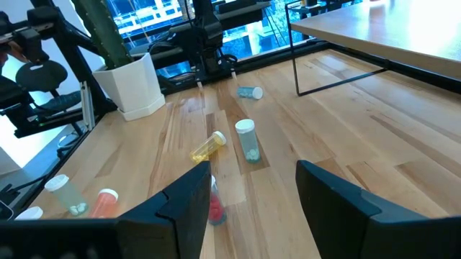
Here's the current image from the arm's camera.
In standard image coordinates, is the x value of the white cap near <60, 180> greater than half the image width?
No
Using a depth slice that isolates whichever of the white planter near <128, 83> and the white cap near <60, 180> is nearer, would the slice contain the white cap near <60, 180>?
Yes
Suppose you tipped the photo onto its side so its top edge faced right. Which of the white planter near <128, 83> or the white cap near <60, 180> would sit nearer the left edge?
The white cap
